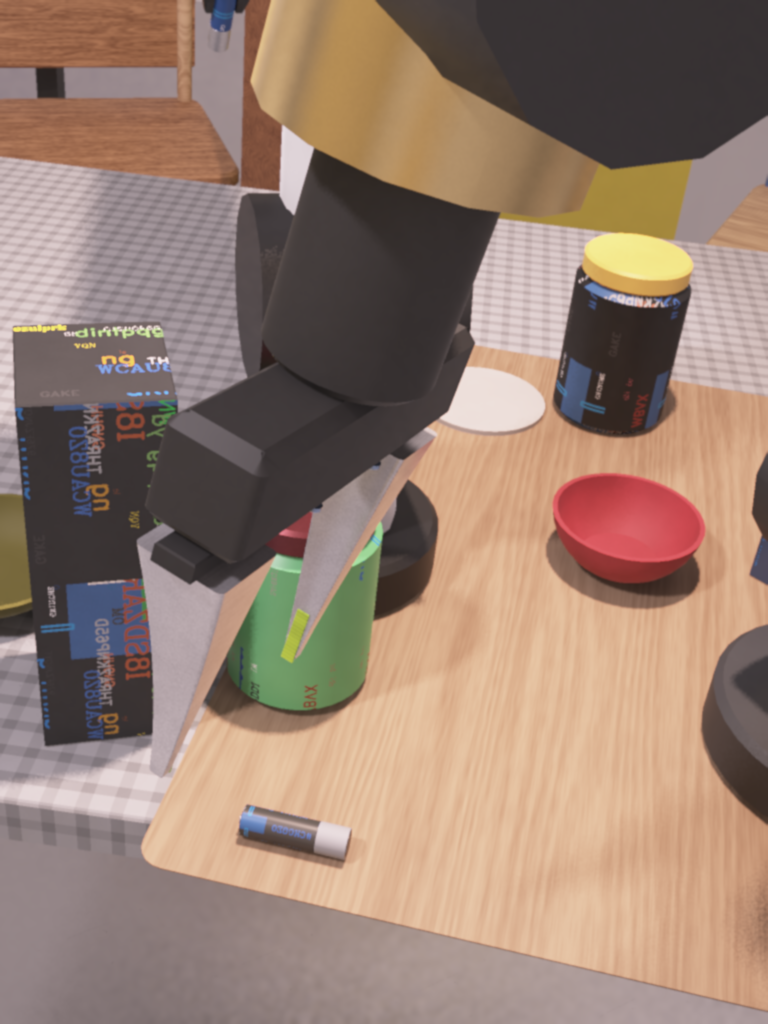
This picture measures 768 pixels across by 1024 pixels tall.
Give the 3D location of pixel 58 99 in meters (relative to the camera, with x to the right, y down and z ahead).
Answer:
(-0.615, -0.780, 2.414)

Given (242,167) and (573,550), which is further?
(242,167)

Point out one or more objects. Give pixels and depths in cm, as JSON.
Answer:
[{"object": "coaster", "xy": [493, 404], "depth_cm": 92.7}, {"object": "battery", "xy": [221, 25], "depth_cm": 106.0}]

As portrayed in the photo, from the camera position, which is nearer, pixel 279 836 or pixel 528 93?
pixel 528 93

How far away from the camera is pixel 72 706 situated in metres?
0.611

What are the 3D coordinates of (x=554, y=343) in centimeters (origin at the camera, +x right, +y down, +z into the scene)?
(13.7, -13.5, 102.6)

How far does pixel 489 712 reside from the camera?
0.668m

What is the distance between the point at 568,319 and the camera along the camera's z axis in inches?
35.42

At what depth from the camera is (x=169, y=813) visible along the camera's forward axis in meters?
0.593

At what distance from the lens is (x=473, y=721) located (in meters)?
0.661

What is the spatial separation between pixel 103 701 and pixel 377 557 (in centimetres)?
14.9

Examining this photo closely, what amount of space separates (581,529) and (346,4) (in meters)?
0.568

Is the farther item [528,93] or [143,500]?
[143,500]

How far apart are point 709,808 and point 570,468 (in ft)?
0.996

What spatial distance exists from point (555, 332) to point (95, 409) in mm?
591

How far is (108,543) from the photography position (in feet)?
1.842

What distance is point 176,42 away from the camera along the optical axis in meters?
2.412

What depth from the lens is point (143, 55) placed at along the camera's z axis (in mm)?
2407
